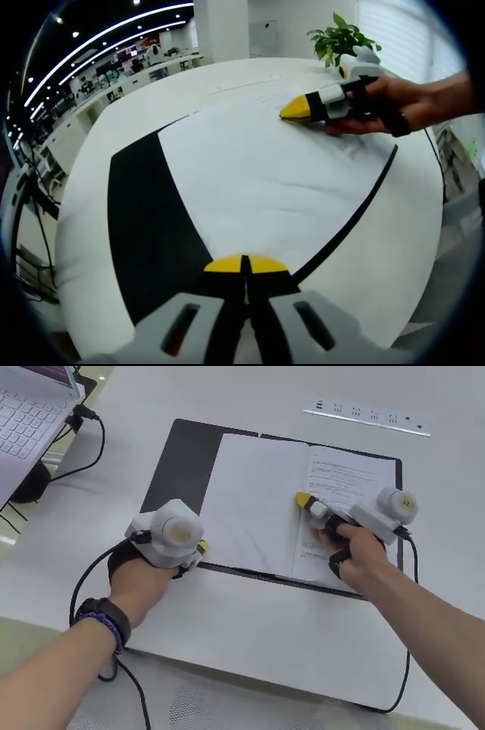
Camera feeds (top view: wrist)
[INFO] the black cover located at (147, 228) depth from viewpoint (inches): 5.6
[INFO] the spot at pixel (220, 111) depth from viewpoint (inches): 11.0
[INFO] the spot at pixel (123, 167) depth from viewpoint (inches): 8.2
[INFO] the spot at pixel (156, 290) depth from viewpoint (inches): 4.0
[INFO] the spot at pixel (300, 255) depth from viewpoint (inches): 4.6
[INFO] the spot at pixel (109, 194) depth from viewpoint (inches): 6.9
